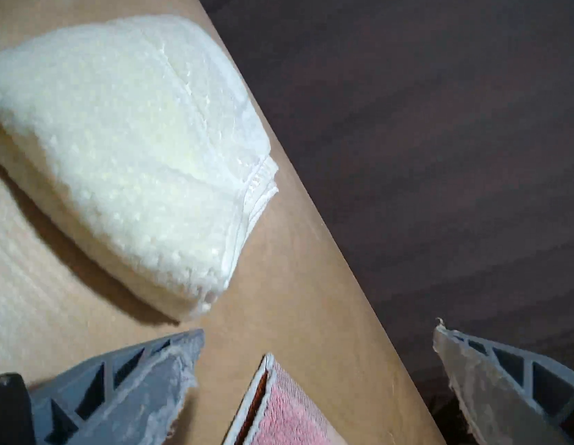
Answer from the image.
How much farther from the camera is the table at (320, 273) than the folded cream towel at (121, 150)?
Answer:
Estimated 9.7 inches.
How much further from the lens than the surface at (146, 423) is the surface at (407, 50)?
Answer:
Close to 28.3 inches.
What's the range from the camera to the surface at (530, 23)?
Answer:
That's 26.7 inches.
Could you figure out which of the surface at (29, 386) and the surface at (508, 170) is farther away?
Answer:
It's the surface at (508, 170).
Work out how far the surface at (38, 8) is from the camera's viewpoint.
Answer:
Looks like 7.4 inches.
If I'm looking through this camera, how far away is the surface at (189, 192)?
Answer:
7.0 inches from the camera.
